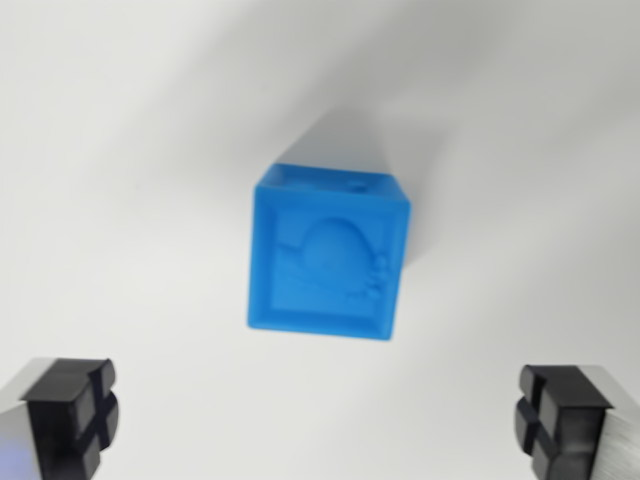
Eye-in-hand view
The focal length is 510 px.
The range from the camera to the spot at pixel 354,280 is 17.6 cm.
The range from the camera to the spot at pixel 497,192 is 22.0 cm.
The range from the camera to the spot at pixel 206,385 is 25.0 cm.
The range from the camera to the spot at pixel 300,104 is 21.0 cm.
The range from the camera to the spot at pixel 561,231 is 22.6 cm.
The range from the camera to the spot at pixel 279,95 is 20.9 cm.
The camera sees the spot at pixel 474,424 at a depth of 25.5 cm.
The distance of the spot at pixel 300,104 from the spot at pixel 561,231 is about 12.7 cm.
